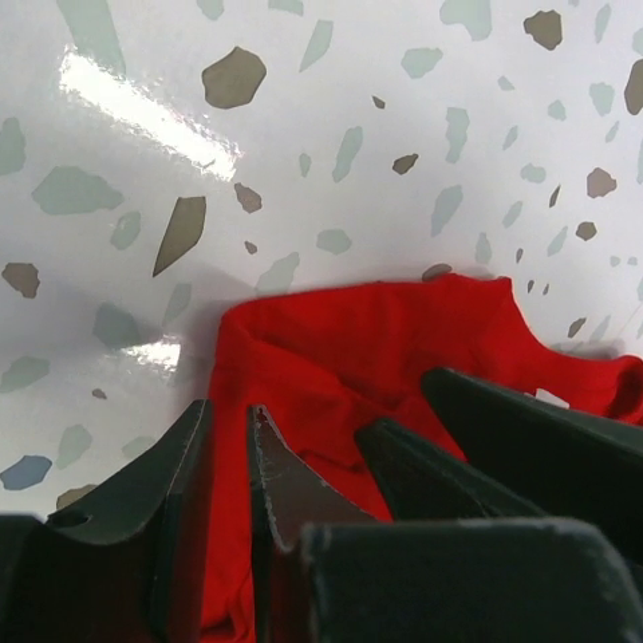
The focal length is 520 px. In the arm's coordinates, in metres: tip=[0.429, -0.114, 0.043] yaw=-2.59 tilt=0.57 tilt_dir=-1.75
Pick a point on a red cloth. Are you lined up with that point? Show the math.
Red cloth: pixel (334, 361)
Spot straight below the gripper: (205, 377)
Offset right in the image ≈ 0.049 m
Offset up in the image ≈ -0.006 m (measured parallel to the ground, though from here the point appears above the landing spot)
Image right, in the arm's axes = (cos(yaw), sin(yaw)) = (cos(-2.59), sin(-2.59)) = (-0.852, -0.524)
Image up, in the arm's axes = (-sin(yaw), cos(yaw)) = (0.524, -0.852)
Move = offset right · image right + offset up · image up = 0.049 · (-0.852, -0.524) + (-0.006) · (0.524, -0.852) = (-0.045, -0.021) m
New position = tip + move = (0.429, -0.114) + (-0.045, -0.021) = (0.384, -0.135) m
Distance to move = √((-0.045)² + (-0.021)²) = 0.050 m
Lined up (within 0.02 m)? 0.050 ≥ 0.02, so no
